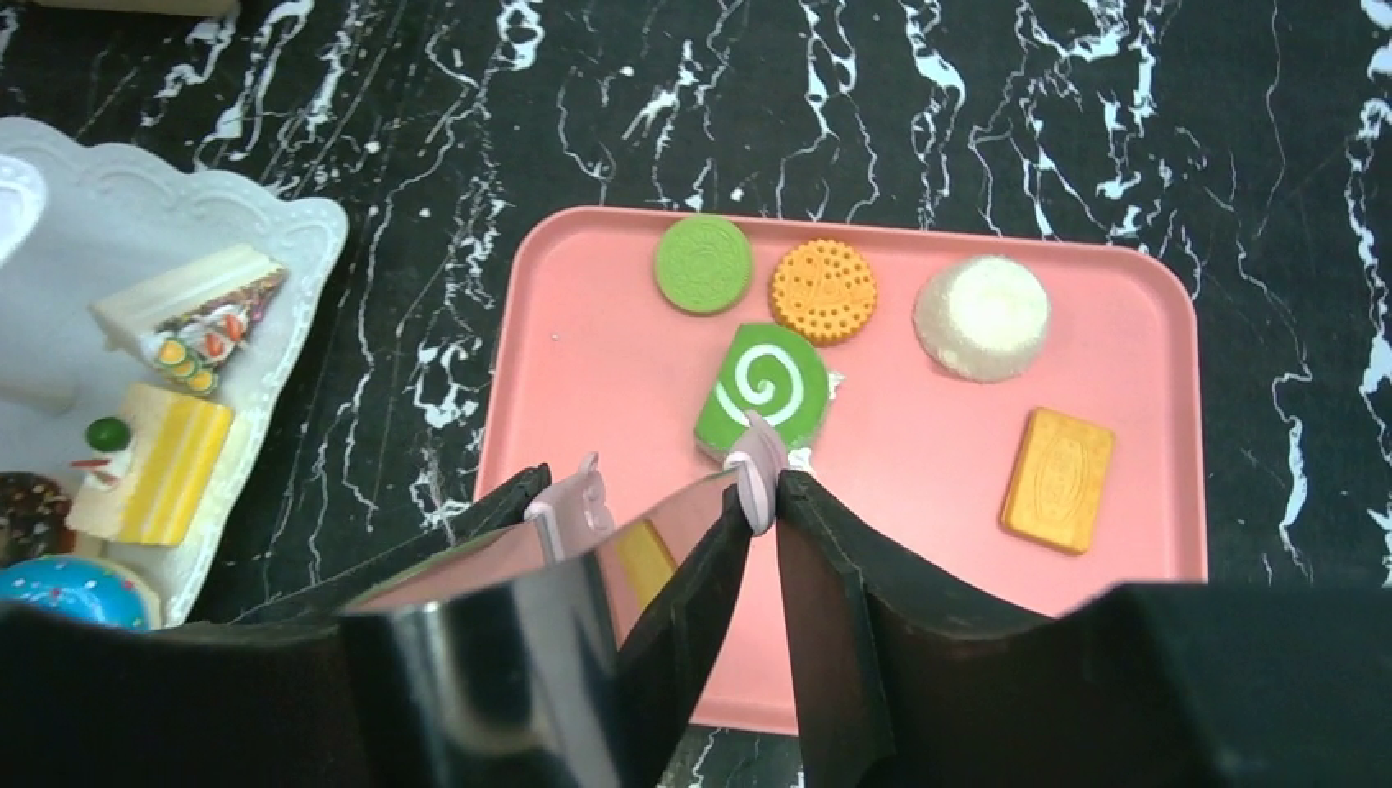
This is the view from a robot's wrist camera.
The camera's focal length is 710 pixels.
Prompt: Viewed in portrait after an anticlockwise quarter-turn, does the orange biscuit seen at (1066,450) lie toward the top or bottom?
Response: top

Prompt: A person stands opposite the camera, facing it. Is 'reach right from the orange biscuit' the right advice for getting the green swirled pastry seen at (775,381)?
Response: yes

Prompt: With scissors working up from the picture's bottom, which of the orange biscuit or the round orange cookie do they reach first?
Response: the orange biscuit

